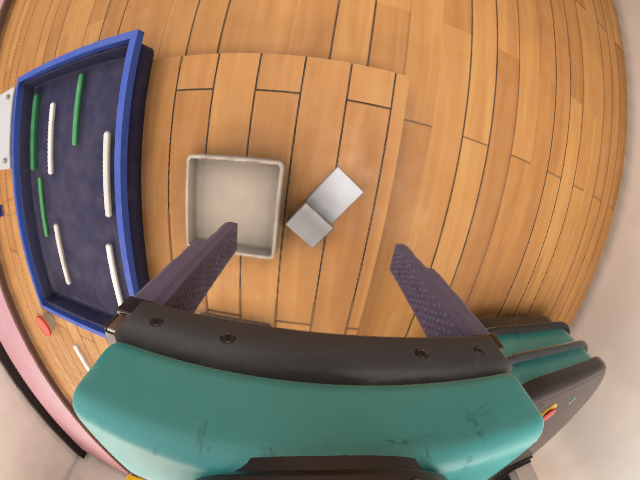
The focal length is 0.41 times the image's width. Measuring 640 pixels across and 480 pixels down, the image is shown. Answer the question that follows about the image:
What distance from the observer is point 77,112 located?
261 mm

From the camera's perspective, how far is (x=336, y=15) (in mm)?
301

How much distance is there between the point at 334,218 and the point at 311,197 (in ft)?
0.140

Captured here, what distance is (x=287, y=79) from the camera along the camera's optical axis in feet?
0.950

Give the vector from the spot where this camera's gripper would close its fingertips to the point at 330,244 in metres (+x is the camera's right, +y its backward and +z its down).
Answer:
(0.018, -0.160, 0.001)

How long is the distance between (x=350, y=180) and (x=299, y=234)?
98mm

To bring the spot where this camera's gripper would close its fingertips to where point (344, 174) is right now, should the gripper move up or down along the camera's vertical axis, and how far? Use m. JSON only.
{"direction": "up", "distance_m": 0.091}

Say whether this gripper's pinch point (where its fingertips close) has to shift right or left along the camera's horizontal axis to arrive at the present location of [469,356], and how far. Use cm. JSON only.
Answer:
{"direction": "right", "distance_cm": 5.3}

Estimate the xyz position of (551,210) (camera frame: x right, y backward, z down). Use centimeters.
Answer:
(51.9, -41.6, -6.6)

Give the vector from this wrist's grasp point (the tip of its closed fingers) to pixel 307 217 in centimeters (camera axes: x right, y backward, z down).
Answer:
(-1.3, -11.9, -3.4)

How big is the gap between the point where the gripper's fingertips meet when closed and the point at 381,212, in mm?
176

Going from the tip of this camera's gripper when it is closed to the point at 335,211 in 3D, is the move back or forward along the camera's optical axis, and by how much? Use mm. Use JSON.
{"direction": "forward", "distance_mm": 141}

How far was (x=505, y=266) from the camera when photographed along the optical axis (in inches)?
18.05

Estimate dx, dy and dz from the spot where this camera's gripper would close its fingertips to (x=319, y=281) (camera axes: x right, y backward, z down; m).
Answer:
(0.002, -0.181, 0.057)

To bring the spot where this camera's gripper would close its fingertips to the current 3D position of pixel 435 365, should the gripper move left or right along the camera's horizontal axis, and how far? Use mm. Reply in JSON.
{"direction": "right", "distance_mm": 38}

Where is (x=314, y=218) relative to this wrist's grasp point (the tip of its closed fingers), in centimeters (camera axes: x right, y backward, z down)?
(-0.4, -12.0, -3.3)

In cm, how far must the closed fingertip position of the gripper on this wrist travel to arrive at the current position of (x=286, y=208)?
15.5

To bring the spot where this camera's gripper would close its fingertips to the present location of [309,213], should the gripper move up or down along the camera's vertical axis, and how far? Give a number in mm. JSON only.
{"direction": "up", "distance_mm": 39}

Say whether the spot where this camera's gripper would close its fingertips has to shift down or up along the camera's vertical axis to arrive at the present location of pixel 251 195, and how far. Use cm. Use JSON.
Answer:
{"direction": "up", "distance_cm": 6.5}

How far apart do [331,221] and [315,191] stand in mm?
47
